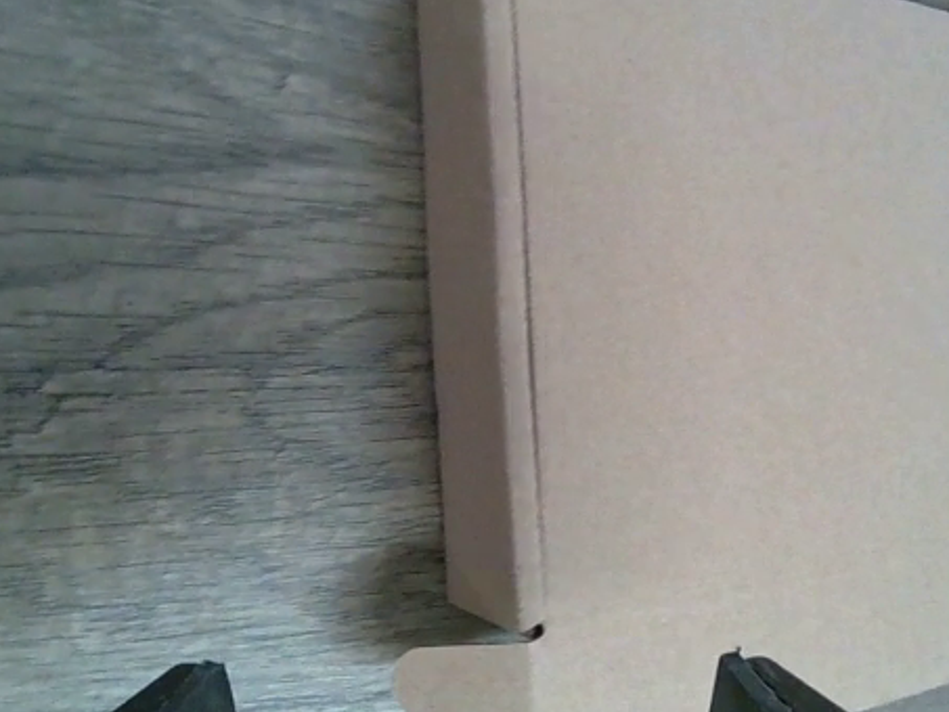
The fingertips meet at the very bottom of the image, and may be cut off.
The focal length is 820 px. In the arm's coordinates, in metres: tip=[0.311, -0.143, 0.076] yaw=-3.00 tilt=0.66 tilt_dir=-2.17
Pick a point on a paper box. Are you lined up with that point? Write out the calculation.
Paper box: at (769, 271)
Where the gripper would land if it went straight down: (304, 604)
Offset right in the image ≈ 0.087 m
Offset up in the image ≈ 0.065 m
Image right, in the arm's axes = (cos(yaw), sin(yaw)) = (cos(-3.00), sin(-3.00)) = (-0.990, -0.141)
Image up, in the arm's axes = (-sin(yaw), cos(yaw)) = (0.141, -0.990)
Move = offset right × image right + offset up × image up = 0.087 × (-0.990, -0.141) + 0.065 × (0.141, -0.990) = (-0.077, -0.077) m
New position = tip + move = (0.311, -0.143) + (-0.077, -0.077) = (0.234, -0.220) m
Distance to move = √((-0.077)² + (-0.077)²) = 0.109 m
Lined up (within 0.02 m)? 0.109 ≥ 0.02, so no
